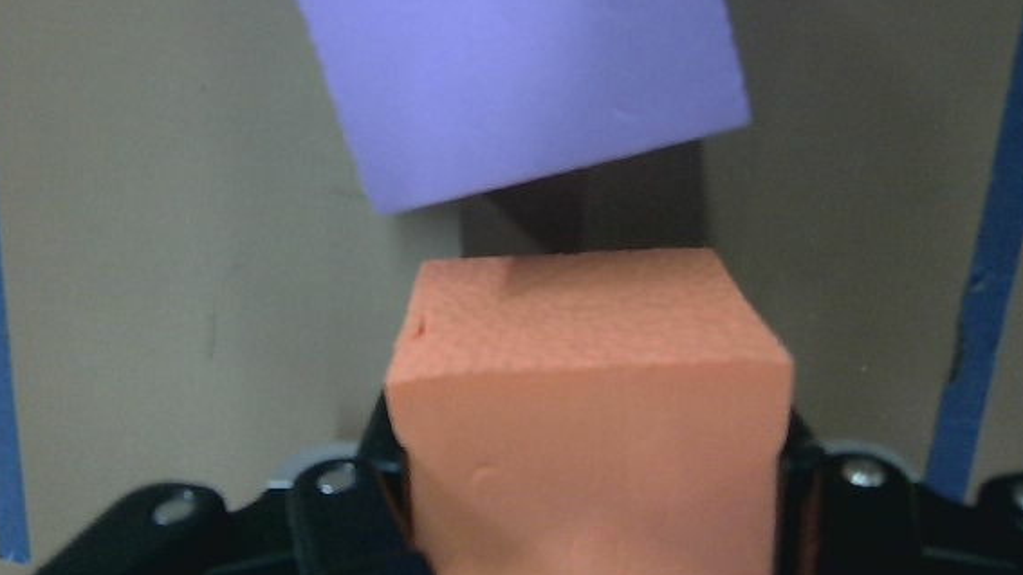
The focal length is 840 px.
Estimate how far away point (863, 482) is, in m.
0.11
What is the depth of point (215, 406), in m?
0.21
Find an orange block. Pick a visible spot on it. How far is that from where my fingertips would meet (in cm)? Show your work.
Where the fingertips would meet: at (576, 396), depth ≈ 15.9 cm
Orange block: at (592, 402), depth ≈ 11.5 cm
Ahead = object depth - fingertip depth = 11.5 - 15.9 = -4.4 cm
Right of the fingertips ≈ -0.1 cm
Down from the fingertips ≈ -1.0 cm
Distance = sqrt(ahead^2 + right^2 + down^2) = sqrt((-4.4)^2 + (-0.1)^2 + (-1.0)^2) = 4.5 cm
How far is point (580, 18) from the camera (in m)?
0.12
